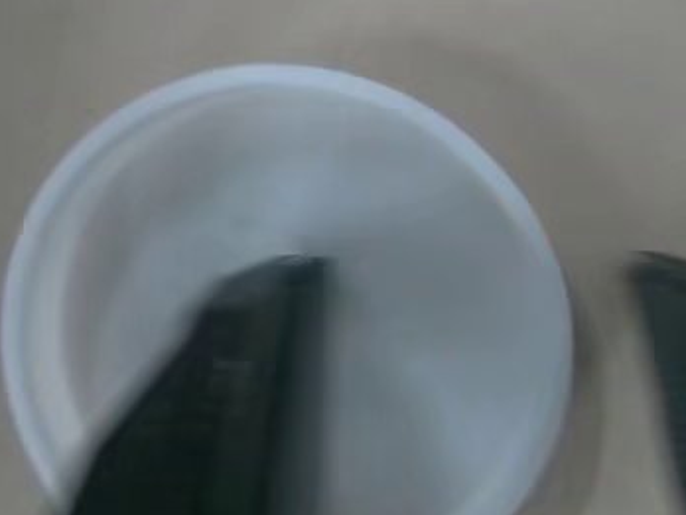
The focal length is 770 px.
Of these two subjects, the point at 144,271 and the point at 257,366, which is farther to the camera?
the point at 144,271

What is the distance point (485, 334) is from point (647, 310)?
2.0 cm

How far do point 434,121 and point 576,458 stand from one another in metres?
0.046

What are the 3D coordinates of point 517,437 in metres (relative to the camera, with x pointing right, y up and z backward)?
(0.022, -0.023, -0.098)

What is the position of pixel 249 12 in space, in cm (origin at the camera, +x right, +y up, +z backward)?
(-1.2, 3.1, -9.6)

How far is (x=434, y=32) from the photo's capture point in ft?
0.306

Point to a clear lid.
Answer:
(288, 332)

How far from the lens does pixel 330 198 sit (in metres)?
0.099

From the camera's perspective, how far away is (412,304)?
0.325 ft

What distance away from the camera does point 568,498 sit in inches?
3.77

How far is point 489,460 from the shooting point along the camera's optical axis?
9.9cm

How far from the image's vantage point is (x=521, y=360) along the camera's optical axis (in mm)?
97

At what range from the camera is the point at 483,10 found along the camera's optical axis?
0.092m

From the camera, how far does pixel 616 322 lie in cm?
9.4

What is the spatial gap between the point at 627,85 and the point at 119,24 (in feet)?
0.212

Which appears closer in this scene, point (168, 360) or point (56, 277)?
point (168, 360)

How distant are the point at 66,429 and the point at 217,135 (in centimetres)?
4.6
